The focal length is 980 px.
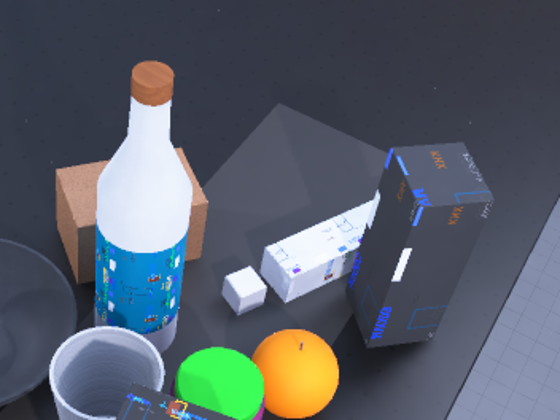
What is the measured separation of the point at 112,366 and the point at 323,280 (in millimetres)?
262

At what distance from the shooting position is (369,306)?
0.924 metres

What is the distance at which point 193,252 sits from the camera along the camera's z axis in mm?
975

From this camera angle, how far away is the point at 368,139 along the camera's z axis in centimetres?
115.3

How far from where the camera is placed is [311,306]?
0.966m

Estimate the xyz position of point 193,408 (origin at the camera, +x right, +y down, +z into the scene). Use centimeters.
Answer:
(-6.0, 13.8, 67.6)

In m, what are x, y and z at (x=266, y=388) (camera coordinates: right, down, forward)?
(-0.012, 0.153, 0.832)

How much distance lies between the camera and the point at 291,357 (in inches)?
32.74

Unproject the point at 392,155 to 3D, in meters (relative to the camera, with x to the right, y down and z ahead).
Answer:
(0.095, -0.046, 0.845)

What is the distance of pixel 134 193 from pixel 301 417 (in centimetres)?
25.3

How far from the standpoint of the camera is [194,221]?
94.2 centimetres

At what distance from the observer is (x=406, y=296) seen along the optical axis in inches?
35.11

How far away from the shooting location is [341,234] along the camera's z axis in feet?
3.229

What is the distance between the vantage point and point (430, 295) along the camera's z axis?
90.0 centimetres
